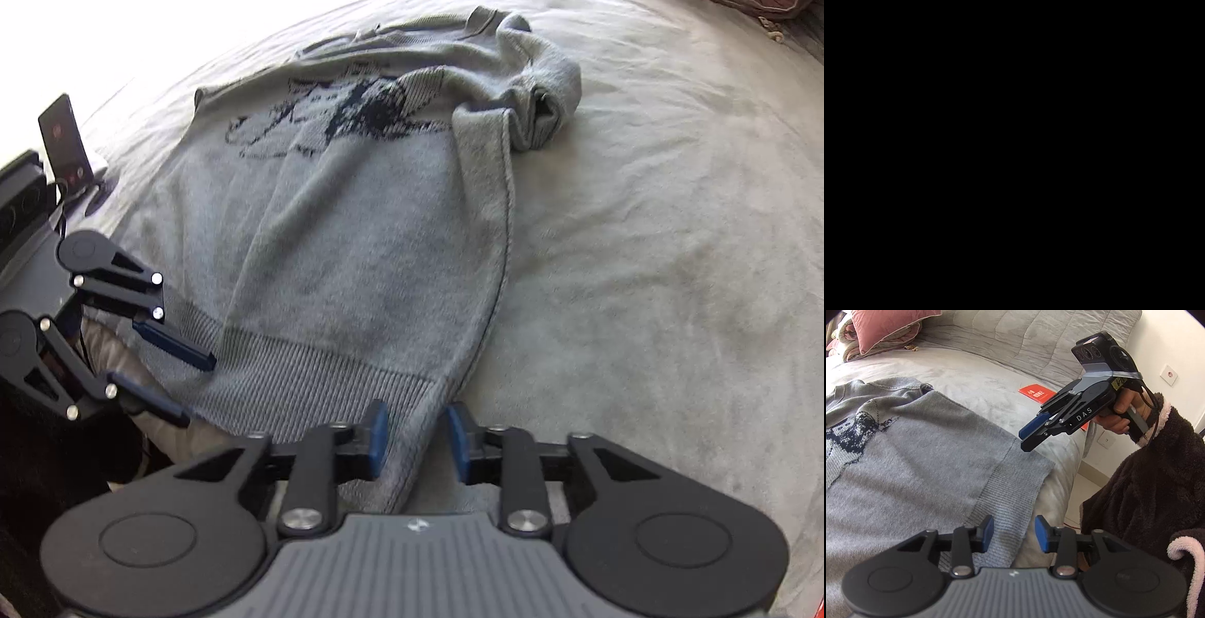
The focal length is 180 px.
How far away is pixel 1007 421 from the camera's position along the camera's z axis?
0.33m

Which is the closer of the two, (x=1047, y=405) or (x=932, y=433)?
(x=932, y=433)

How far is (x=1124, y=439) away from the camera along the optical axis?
2.694 feet

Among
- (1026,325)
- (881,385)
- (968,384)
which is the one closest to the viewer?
(881,385)

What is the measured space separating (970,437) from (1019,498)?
0.401 feet

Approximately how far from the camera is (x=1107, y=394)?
0.17 metres

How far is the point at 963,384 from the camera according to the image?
420 mm

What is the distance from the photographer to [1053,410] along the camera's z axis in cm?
25.8

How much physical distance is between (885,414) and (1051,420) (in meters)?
0.26

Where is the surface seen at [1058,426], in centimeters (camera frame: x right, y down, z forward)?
(5.4, -6.3, 20.7)

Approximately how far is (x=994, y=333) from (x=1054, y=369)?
0.33 meters

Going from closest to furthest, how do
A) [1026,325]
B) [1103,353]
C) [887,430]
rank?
[1103,353] < [887,430] < [1026,325]

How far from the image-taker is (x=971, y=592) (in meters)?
0.05

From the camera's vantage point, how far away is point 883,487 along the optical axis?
0.15m

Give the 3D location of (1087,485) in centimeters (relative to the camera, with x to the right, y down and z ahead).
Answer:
(45.7, 5.5, 104.0)

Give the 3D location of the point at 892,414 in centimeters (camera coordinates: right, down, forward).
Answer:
(-19.9, -10.2, 22.9)

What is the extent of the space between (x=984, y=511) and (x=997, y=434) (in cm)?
14.2

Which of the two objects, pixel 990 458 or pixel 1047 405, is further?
pixel 1047 405

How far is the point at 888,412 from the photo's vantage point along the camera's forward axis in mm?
227

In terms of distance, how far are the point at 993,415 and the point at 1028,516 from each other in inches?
8.85

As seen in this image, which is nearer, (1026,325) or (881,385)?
(881,385)

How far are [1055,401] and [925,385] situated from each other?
0.771 ft

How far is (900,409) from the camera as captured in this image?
0.23 metres
